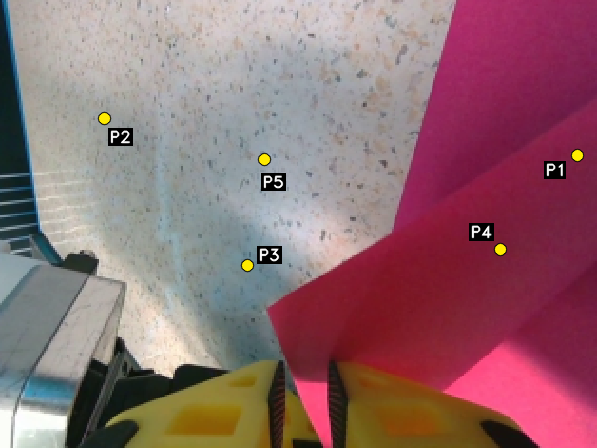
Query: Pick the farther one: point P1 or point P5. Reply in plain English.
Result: As for point P1 and point P5, the farther away is point P5.
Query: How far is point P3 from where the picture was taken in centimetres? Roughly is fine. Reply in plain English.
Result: Point P3 is at a depth of 18 centimeters.
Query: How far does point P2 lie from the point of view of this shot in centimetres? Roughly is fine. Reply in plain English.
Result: The photo places point P2 at a depth of 27 centimeters.
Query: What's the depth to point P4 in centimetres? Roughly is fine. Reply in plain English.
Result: From the lens, point P4 is about 8 centimeters away.
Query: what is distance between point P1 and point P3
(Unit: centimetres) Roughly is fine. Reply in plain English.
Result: A string stretched from point P1 to point P3 would measure 13 centimeters.
